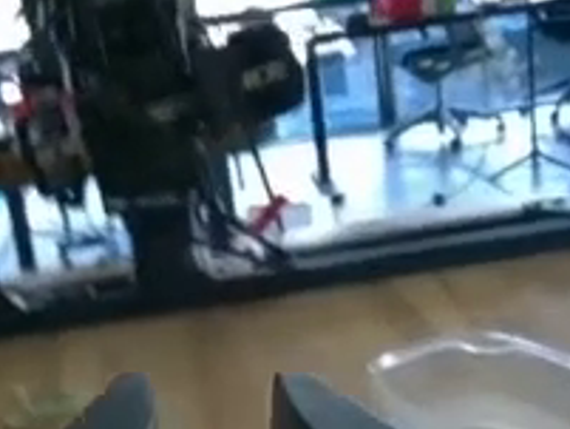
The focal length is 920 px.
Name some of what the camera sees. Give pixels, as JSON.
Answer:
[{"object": "clear plastic bin", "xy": [520, 419]}]

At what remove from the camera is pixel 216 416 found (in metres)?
0.565

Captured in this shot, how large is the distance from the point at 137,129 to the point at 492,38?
409.7 cm

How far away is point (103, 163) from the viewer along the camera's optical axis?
565 millimetres

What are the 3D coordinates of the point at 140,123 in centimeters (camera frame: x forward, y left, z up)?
(57.1, 9.1, 5.6)

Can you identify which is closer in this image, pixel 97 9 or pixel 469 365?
pixel 469 365

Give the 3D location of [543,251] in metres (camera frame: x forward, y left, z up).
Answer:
(0.804, -0.209, -0.032)

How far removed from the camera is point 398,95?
4.426 metres

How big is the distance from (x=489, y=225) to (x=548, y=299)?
158mm

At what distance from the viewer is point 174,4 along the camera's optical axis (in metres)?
0.588

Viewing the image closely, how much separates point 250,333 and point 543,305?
0.688 feet

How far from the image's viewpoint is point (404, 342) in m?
0.647

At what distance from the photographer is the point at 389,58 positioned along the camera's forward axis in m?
4.391

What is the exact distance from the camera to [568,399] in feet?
1.670

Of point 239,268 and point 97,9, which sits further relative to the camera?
point 239,268

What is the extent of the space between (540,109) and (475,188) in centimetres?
97.3

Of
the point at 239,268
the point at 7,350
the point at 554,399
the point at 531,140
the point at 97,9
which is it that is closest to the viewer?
the point at 554,399

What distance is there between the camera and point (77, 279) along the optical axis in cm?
79.3
